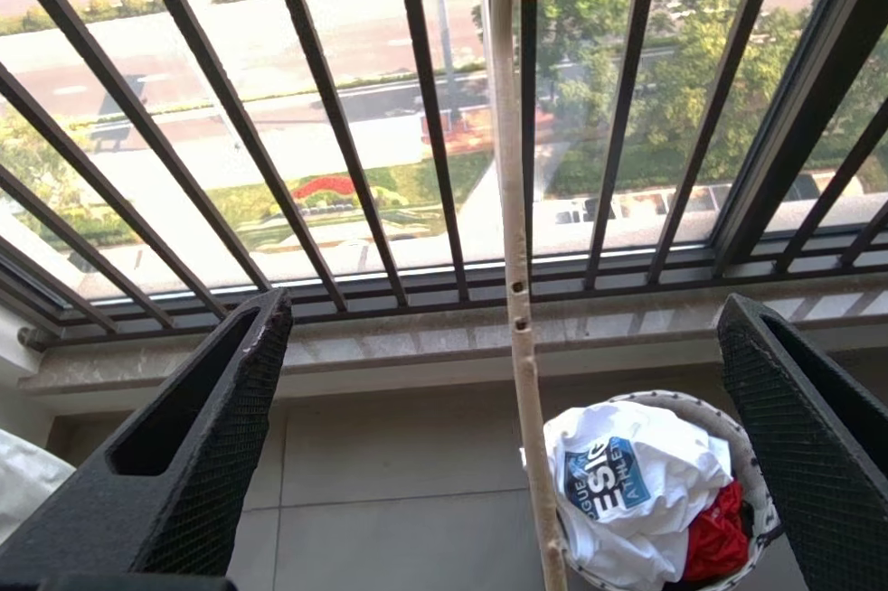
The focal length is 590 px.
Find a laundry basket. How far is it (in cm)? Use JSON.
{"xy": [670, 398], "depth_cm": 106.2}
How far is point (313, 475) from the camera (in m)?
1.40
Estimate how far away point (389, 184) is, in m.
0.93
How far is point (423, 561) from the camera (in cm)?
130.3
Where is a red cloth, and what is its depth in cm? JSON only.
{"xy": [717, 541], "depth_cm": 92.8}
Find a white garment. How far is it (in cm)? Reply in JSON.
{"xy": [644, 479], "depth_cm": 92.1}
